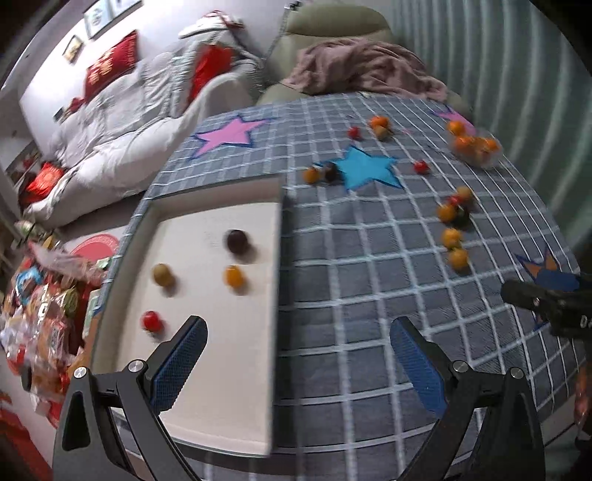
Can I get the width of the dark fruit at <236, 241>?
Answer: 25 millimetres
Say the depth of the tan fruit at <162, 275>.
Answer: Close to 216 millimetres.
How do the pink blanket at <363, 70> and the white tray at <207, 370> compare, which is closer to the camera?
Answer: The nearer one is the white tray.
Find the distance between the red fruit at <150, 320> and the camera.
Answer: Around 187 millimetres.
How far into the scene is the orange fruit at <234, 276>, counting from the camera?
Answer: About 209 millimetres from the camera.
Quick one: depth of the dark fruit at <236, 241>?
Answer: Estimated at 228 millimetres.
